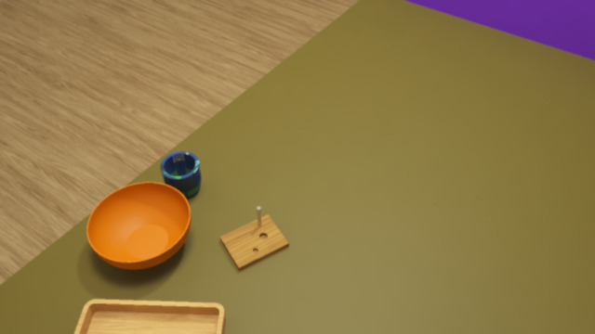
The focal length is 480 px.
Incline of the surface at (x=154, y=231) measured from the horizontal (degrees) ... 0
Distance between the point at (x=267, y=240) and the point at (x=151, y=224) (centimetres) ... 17.2
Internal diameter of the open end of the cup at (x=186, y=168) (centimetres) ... 4.7
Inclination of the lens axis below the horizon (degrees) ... 46
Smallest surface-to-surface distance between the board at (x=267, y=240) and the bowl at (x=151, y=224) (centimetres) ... 4.5
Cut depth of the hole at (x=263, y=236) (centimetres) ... 0.7
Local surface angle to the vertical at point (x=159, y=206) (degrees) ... 46
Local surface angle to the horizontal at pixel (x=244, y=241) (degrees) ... 0
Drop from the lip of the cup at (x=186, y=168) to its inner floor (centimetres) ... 5.1
